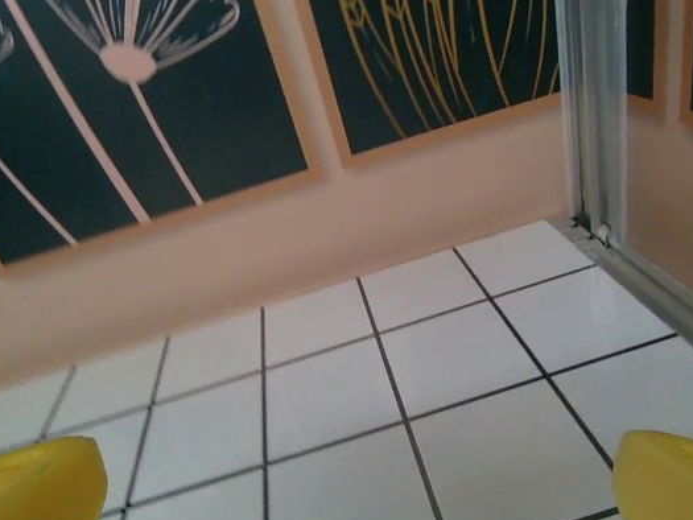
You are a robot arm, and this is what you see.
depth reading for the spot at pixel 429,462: 32 centimeters
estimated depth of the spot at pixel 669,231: 44 centimeters
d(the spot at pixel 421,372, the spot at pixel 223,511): 16 centimeters
